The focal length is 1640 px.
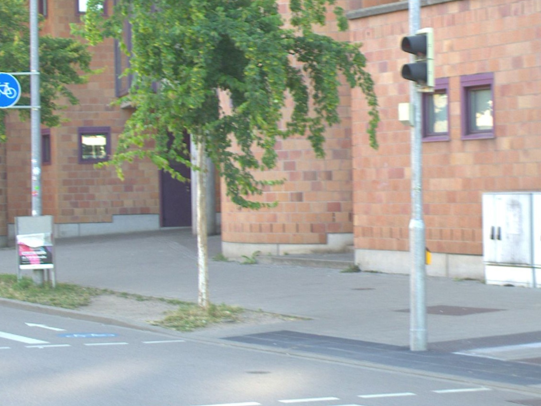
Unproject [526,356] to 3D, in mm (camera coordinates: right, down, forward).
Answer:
(2600, 1547, 16593)

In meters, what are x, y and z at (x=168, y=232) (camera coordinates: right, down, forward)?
(-2.81, 0.81, 45.15)

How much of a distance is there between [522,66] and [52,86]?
829 cm

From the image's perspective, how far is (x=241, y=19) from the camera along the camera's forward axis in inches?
802

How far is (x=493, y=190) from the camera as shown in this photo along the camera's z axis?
25471 millimetres

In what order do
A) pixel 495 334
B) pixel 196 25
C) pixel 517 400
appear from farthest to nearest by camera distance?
1. pixel 196 25
2. pixel 495 334
3. pixel 517 400

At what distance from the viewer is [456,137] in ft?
87.0

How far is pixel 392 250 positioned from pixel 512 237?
408cm

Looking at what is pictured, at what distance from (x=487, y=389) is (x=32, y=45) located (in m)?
15.9

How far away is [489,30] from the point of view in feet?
83.8

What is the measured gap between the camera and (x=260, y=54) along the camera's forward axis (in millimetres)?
19478

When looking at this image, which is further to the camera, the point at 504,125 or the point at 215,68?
the point at 504,125

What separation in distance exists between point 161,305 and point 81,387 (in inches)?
423

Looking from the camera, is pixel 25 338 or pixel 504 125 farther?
pixel 504 125

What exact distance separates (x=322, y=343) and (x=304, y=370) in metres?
2.26

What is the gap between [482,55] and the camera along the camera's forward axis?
2566 centimetres

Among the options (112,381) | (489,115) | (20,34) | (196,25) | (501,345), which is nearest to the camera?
(112,381)

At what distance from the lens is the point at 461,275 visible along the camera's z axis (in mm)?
26310

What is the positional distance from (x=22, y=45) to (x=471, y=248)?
28.9 ft

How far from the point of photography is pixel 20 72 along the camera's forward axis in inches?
1161

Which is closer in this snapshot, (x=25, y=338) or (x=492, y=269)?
(x=25, y=338)

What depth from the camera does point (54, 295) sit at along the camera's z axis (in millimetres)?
27848

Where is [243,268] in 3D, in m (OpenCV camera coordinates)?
(-0.55, 1.31, 33.18)
